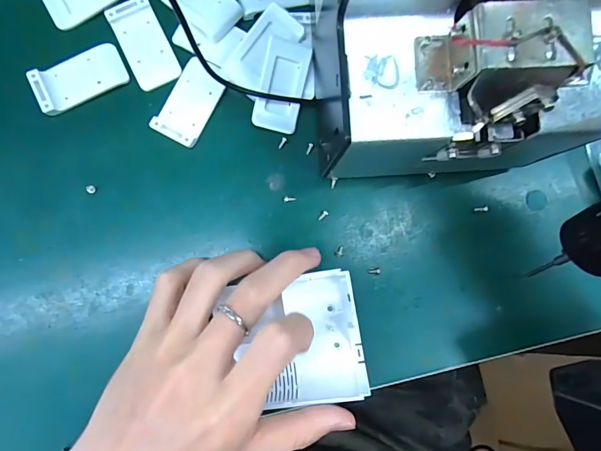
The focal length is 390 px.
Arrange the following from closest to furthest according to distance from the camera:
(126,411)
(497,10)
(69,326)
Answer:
(497,10), (126,411), (69,326)

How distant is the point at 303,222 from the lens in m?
0.240

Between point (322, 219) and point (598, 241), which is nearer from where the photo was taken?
point (598, 241)

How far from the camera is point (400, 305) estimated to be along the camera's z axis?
0.241 metres

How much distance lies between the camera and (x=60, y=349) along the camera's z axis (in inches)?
8.68

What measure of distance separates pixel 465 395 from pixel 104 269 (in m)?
0.353

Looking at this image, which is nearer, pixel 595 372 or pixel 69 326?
pixel 595 372

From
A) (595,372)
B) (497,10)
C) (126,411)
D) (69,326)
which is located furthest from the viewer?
(69,326)

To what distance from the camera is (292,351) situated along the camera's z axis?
0.161m

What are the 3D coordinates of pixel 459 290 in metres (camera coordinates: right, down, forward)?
(0.098, 0.040, 0.246)

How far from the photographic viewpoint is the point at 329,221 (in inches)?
9.51

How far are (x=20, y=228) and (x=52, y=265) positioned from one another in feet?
0.099

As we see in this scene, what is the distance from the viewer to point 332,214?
242 mm

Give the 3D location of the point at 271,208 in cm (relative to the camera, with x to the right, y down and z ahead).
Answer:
(-1.9, -1.1, 23.9)

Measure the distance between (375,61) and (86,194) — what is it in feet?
0.600

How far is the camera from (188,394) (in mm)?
161

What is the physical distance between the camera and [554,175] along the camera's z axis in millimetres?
257

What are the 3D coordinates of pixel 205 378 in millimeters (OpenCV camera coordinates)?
(-41, 66, 164)

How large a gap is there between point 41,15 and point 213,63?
11.6 centimetres

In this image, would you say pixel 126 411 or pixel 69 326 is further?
pixel 69 326

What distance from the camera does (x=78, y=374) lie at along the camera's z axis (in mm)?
219

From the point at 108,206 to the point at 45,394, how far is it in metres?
0.115

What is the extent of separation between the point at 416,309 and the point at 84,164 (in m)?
0.225
